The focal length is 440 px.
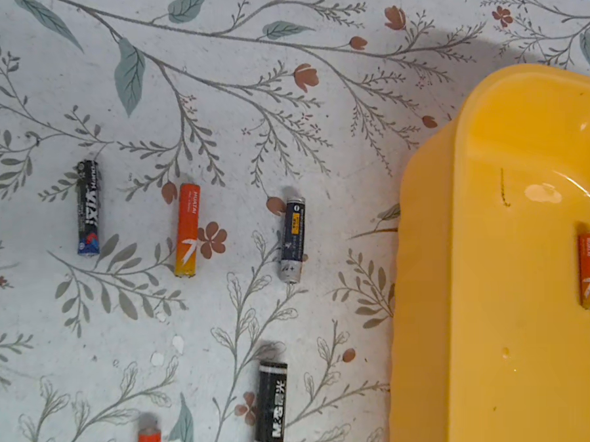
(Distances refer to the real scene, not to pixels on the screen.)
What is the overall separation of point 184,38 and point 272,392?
0.587 ft

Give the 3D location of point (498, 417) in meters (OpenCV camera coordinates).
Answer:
(0.105, 0.097, 0.245)

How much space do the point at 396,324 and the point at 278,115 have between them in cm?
12.3

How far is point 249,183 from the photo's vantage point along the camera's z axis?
234 mm

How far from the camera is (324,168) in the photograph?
9.80 inches

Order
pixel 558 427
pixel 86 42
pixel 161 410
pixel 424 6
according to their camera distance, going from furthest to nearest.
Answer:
pixel 424 6
pixel 558 427
pixel 86 42
pixel 161 410

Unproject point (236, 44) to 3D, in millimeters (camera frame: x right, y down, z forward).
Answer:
(-34, -92, 247)

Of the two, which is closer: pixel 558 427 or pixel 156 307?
pixel 156 307

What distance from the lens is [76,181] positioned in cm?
20.6

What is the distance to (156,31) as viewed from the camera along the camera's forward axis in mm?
233

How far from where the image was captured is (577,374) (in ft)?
0.870

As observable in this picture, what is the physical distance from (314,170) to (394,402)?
0.119 meters

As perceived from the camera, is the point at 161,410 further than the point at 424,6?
No

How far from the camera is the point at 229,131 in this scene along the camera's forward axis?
9.28 inches

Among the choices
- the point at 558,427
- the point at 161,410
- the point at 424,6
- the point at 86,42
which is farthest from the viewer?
the point at 424,6

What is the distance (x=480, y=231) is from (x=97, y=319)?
8.31 inches

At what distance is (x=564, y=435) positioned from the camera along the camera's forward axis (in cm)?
25.6

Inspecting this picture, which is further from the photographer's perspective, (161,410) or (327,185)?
(327,185)

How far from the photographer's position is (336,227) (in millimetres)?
245

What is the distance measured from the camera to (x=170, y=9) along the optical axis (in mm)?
238

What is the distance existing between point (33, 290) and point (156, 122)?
98mm

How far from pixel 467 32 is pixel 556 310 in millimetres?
168

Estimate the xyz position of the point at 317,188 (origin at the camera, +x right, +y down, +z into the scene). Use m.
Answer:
(0.010, -0.017, 0.246)
